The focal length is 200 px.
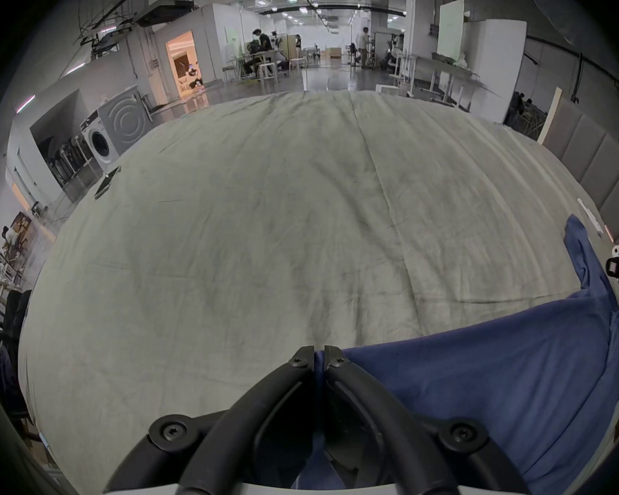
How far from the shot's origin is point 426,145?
12.15 inches

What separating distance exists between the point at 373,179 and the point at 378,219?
0.235 ft

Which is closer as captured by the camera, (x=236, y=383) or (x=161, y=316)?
(x=236, y=383)

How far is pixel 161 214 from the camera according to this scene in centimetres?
24.3

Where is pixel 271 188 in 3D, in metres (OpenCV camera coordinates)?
(-0.047, -0.073, 0.244)

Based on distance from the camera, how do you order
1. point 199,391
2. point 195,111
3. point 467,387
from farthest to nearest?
1. point 195,111
2. point 199,391
3. point 467,387

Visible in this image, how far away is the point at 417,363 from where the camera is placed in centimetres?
11.0

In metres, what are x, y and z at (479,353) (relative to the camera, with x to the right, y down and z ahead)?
(0.129, 0.079, 0.105)

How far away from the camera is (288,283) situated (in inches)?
6.58

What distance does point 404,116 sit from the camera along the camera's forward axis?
1.335 ft

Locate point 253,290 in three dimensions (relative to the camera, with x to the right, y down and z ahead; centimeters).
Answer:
(-4.7, 3.5, 16.5)

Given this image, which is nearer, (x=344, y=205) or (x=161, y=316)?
(x=161, y=316)

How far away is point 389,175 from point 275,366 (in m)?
0.253

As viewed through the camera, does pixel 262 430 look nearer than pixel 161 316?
Yes

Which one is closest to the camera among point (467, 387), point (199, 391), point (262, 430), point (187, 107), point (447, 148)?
point (262, 430)

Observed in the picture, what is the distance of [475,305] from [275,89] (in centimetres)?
408.6

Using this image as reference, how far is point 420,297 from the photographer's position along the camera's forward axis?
149mm

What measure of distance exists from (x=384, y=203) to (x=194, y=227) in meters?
0.220

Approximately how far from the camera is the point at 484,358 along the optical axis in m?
0.102

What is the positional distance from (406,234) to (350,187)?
0.287 ft

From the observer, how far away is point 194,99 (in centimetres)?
361.8

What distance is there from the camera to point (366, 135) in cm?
32.7

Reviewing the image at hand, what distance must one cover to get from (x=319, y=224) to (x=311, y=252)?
3.4cm
